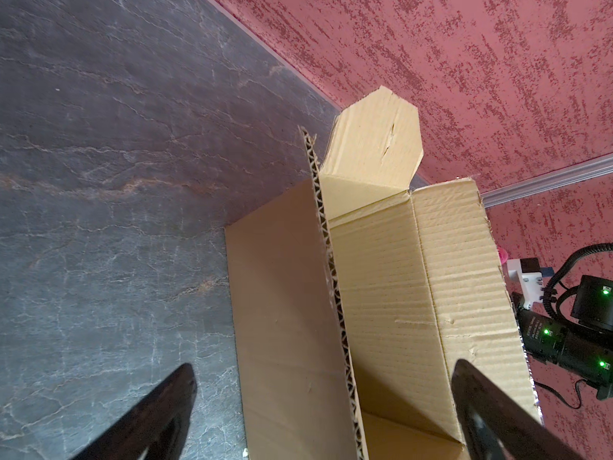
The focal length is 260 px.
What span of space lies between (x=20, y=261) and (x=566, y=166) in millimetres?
986

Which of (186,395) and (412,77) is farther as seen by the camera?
(412,77)

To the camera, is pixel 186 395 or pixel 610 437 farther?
pixel 610 437

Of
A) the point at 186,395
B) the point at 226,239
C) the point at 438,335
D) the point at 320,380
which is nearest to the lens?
the point at 186,395

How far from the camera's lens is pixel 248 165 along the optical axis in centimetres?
34.3

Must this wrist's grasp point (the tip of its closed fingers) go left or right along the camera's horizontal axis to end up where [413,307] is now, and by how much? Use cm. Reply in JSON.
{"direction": "right", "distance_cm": 10.4}

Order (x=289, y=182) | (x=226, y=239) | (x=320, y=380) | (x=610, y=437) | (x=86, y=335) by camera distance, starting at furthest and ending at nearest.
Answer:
(x=610, y=437), (x=289, y=182), (x=226, y=239), (x=86, y=335), (x=320, y=380)

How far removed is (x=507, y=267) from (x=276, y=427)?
1.449 ft

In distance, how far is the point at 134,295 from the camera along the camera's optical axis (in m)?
0.24

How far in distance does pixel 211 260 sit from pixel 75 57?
212 mm

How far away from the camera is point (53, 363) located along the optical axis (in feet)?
0.66

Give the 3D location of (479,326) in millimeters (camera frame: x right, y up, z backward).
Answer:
(159, -83, -227)

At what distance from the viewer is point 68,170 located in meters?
0.23

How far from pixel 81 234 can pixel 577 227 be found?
942 mm

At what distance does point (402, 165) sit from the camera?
0.775ft

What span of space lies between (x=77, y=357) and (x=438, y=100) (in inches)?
23.90

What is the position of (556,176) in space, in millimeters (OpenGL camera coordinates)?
(666, 133, -640)

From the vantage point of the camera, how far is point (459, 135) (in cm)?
56.2

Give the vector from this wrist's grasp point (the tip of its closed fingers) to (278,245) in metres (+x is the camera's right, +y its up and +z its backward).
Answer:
(-0.029, 0.038, -0.124)

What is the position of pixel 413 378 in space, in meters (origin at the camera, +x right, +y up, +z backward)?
(0.110, -0.143, -0.260)

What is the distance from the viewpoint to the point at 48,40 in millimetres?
242

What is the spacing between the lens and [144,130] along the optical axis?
0.900 feet

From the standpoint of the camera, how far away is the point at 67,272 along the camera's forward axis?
21.7 cm

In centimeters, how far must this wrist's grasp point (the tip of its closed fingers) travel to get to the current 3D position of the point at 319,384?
10.1

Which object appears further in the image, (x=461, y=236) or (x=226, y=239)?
(x=226, y=239)

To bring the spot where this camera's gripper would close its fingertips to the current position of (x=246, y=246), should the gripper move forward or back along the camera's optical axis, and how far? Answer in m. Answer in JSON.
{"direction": "forward", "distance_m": 0.167}

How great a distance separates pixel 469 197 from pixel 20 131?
0.39 metres
